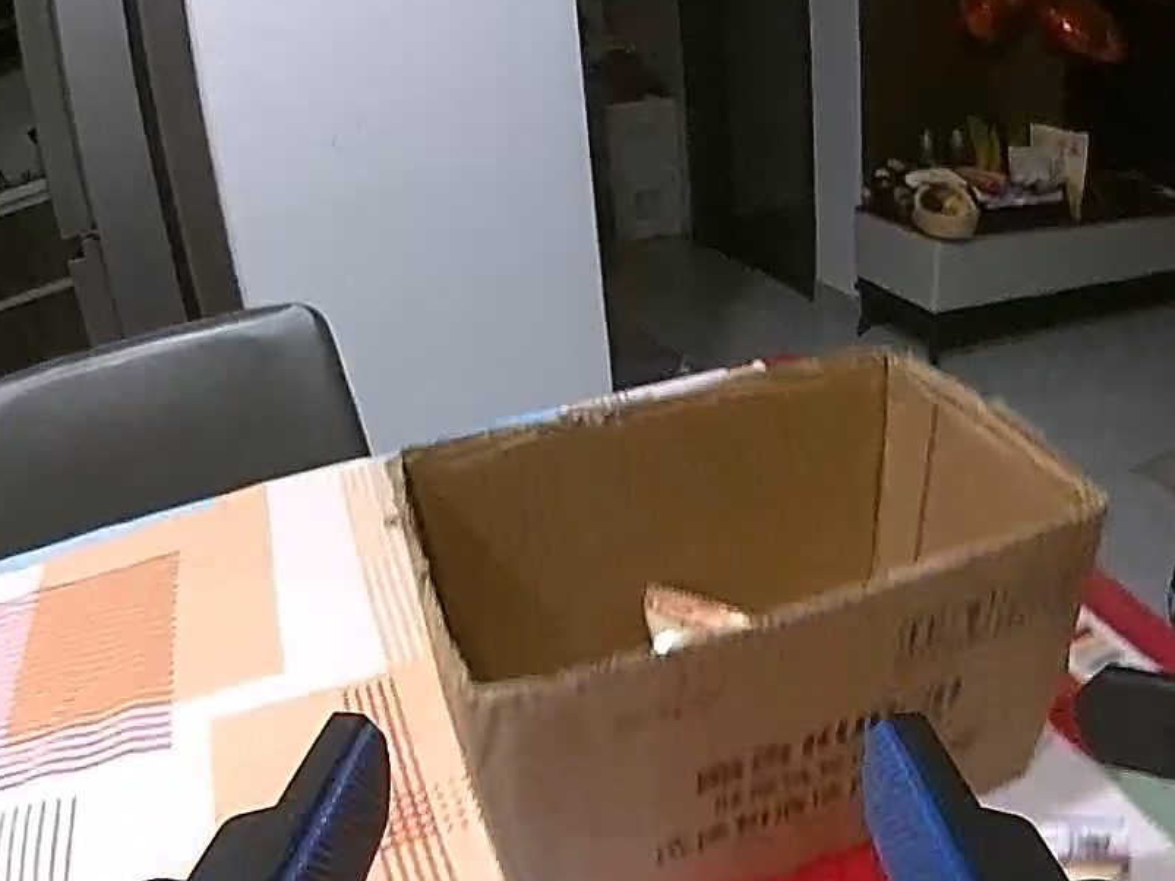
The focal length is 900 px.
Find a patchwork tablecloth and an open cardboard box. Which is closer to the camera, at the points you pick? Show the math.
Patchwork tablecloth: at (24, 675), depth ≈ 47.3 cm
Open cardboard box: at (755, 675), depth ≈ 26.1 cm
Comparison: 26.1 < 47.3
Closer to the camera: open cardboard box
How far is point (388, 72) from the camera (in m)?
1.22
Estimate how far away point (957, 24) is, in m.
2.28
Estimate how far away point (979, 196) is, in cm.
221.5
